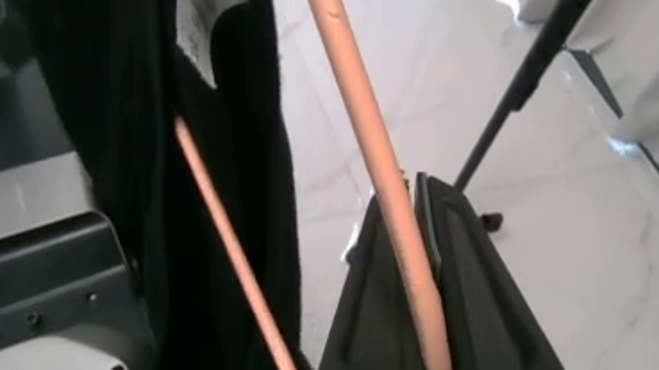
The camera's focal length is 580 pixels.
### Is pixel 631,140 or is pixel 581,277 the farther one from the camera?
Pixel 631,140.

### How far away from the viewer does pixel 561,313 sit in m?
1.29 meters.

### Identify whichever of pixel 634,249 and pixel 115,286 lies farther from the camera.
Pixel 634,249.

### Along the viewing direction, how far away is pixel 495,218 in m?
1.38 meters.

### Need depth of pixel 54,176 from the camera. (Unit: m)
0.39 meters.

